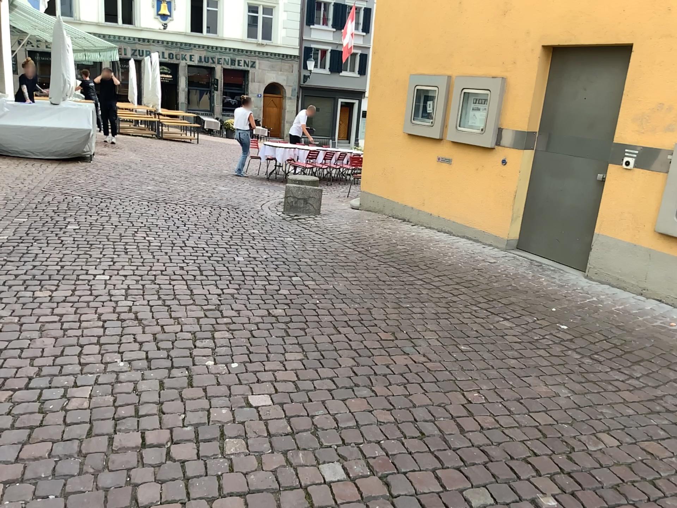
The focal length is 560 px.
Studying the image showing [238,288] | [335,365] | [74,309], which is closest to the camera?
[335,365]

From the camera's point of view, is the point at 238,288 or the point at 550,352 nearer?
the point at 550,352

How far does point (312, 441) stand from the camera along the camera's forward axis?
90.3 inches

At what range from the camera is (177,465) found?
2.07 meters

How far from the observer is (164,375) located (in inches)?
106

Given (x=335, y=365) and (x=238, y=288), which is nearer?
(x=335, y=365)

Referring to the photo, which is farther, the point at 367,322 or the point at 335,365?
the point at 367,322

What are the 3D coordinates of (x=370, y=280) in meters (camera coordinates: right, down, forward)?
(0.31, 0.22, 4.70)

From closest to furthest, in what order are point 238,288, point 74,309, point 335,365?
point 335,365, point 74,309, point 238,288

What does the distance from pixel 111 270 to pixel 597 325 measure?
360cm

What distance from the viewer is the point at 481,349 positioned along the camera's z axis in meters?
3.44

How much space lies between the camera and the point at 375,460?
2.21 m

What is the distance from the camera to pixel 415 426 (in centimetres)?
249

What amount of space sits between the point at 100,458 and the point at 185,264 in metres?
2.59

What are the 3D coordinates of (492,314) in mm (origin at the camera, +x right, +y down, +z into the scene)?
(1152, 439, 4086)

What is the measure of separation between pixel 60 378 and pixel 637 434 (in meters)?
2.68

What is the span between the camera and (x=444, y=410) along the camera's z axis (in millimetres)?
2656

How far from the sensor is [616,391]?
304 centimetres

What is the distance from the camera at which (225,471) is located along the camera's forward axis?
2.06m

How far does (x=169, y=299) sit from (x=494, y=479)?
2.40 metres

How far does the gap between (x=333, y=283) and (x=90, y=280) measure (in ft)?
5.91

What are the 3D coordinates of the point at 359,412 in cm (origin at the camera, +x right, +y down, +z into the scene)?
(12, 72, 255)

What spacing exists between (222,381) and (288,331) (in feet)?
2.55
